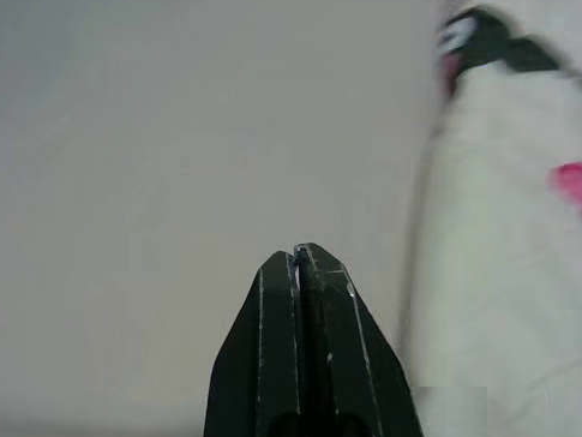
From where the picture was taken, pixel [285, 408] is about 6.5 cm away.
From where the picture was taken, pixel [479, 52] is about 49.9 cm away.
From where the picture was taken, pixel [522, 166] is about 40.3 cm away.
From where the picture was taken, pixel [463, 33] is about 52.1 cm away.
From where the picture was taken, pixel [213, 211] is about 47.1 cm away.
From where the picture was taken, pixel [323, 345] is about 7.4 cm away.
